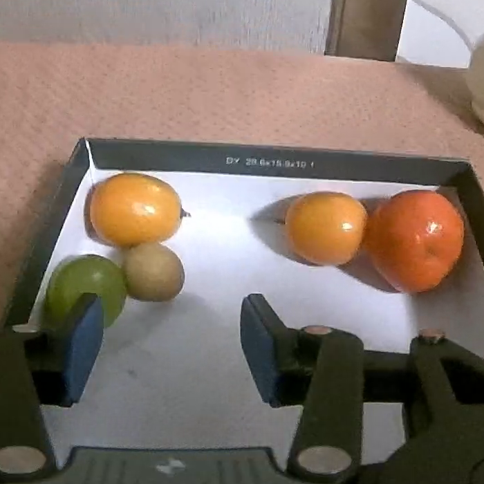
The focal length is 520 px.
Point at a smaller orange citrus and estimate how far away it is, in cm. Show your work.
Pixel: (325, 228)
Edge pixels: (284, 227), (365, 230)
Size in the image = √((365 − 284)² + (230 − 227)²) = 81 px
Physical size ≈ 3.3 cm
Depth = focal length × physical size ÷ size in the image = 520 × 3.3 ÷ 81 = 21.2 cm
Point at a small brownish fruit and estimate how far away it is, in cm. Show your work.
Pixel: (153, 271)
Edge pixels: (152, 243), (152, 301)
Size in the image = 301 − 243 = 58 px
Physical size ≈ 2.3 cm
Depth = focal length × physical size ÷ size in the image = 520 × 2.3 ÷ 58 = 20.6 cm
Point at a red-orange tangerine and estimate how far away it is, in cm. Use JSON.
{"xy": [418, 239], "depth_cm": 17.8}
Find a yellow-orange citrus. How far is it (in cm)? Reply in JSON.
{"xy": [135, 207], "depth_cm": 20.5}
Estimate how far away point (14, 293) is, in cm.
16.2
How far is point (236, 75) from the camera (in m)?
0.331
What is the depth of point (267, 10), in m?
0.376
